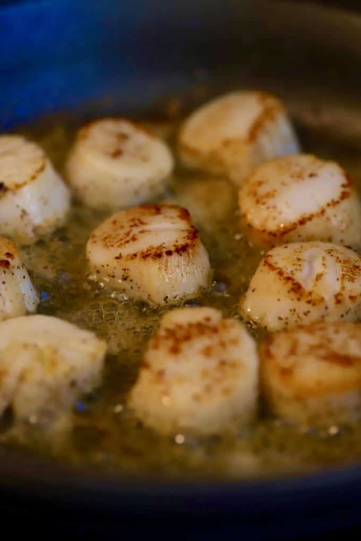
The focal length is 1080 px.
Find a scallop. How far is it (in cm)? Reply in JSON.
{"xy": [197, 374], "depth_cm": 31.3}
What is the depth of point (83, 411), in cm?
32.3
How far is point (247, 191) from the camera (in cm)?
39.8
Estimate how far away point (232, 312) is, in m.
0.361
